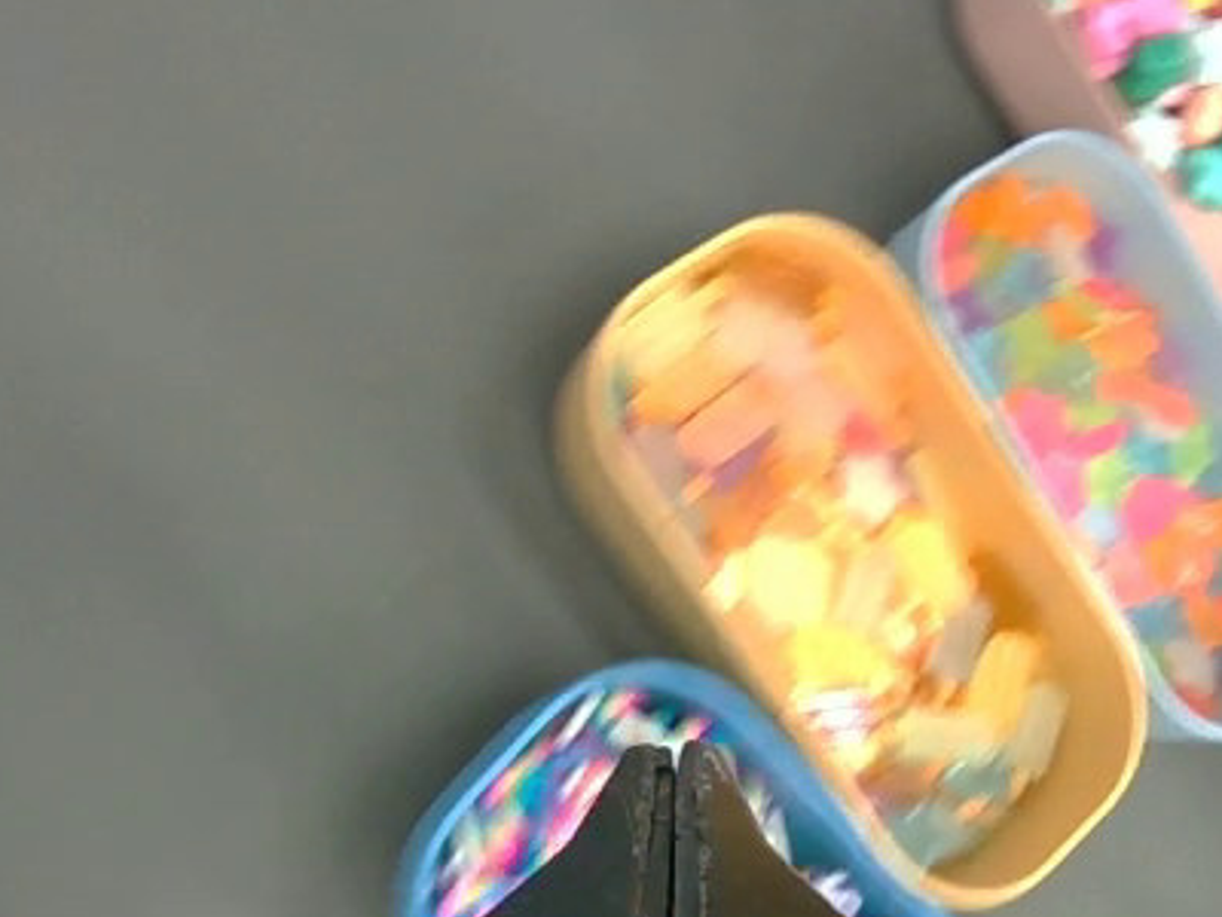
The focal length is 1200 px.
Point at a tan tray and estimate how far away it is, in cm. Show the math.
Location: (1006, 521)
Endpoints: (649, 278), (1087, 831)
Span in pixels = √((1087 − 649)² + (831 − 278)²) = 705 px
Physical span ≈ 19.2 cm
Depth = focal length × physical span ÷ span in pixels = 1200 × 19.2 ÷ 705 = 32.7 cm
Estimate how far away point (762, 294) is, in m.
0.326
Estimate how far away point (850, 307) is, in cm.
33.7
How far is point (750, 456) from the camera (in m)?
0.329
